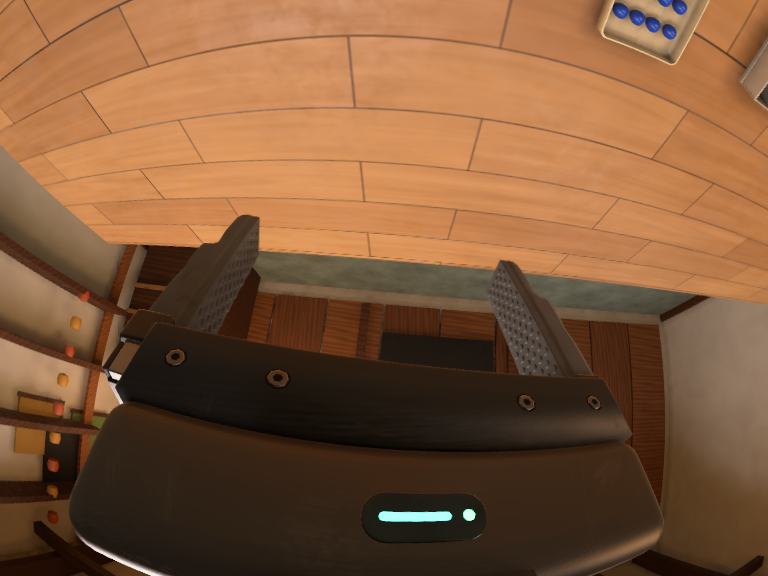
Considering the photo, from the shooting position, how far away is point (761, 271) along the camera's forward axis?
0.619 m

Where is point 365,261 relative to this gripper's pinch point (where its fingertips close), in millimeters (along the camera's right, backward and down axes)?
(-156, -2735, -211)

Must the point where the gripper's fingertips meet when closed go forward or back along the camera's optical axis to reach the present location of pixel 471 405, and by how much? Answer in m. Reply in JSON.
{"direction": "back", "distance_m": 0.090}

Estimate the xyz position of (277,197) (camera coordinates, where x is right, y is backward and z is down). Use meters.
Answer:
(-0.224, -0.675, -0.191)

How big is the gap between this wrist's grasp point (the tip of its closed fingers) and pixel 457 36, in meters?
0.343

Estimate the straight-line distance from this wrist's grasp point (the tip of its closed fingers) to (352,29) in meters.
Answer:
0.346

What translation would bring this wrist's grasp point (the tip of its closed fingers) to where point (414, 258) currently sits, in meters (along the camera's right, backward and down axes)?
(0.081, -0.726, -0.062)

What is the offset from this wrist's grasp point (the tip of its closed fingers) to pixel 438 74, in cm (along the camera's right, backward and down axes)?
(7.3, -22.7, -26.4)

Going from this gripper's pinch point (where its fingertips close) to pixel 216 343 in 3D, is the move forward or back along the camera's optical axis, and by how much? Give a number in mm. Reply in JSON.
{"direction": "back", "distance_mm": 91}

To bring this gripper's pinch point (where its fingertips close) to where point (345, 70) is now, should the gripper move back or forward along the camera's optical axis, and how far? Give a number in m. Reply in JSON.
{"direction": "forward", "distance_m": 0.234}

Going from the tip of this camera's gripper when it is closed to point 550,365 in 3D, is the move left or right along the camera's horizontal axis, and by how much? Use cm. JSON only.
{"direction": "right", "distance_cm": 5.7}

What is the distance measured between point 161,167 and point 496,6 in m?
0.674

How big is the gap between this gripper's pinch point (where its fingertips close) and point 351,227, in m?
0.630

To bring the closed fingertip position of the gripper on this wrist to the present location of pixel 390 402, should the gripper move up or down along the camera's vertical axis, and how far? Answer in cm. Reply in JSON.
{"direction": "down", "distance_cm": 3.5}

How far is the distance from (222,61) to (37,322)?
8.762 feet

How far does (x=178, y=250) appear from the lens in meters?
2.709

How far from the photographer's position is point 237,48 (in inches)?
13.62

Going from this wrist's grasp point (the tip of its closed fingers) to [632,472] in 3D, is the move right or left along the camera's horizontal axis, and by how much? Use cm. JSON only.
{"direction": "right", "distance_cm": 5.4}

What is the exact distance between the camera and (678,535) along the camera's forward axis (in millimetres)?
2017

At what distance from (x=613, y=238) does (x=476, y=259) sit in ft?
1.156
